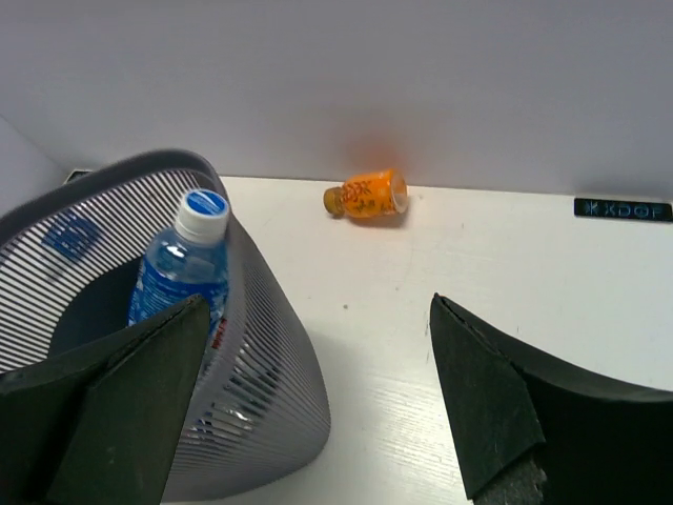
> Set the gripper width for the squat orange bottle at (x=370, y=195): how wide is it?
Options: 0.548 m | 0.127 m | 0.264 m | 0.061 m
0.061 m
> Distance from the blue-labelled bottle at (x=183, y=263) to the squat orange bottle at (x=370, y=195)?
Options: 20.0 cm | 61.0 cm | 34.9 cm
34.9 cm
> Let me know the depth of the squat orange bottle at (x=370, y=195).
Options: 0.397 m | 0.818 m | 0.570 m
0.570 m
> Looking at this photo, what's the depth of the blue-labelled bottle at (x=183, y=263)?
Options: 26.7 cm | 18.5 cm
26.7 cm
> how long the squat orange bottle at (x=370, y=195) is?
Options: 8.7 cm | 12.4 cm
12.4 cm
